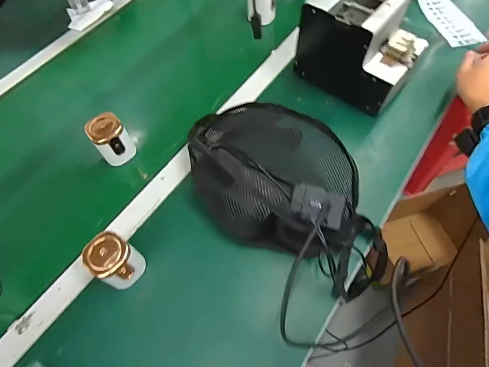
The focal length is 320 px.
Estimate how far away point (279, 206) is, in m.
0.431
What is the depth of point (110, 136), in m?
0.504
